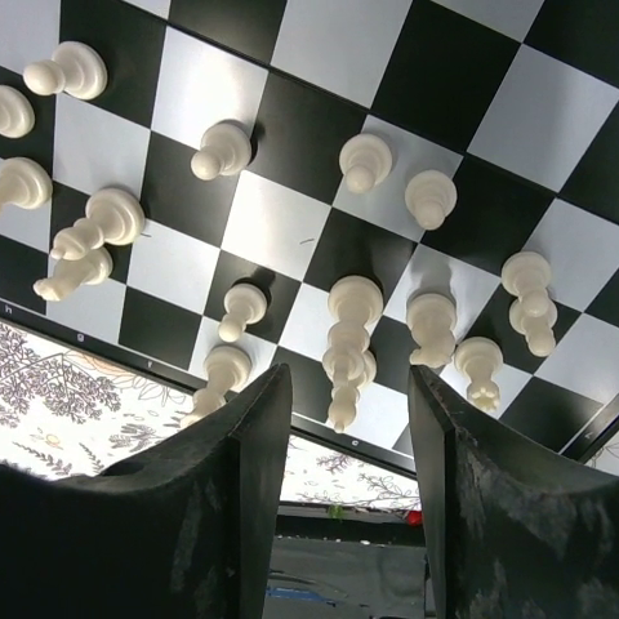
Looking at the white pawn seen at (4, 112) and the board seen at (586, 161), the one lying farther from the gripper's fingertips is the white pawn.
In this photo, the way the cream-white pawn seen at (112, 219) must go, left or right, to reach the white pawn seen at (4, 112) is left.
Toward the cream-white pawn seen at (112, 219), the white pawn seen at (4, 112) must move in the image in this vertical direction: down.
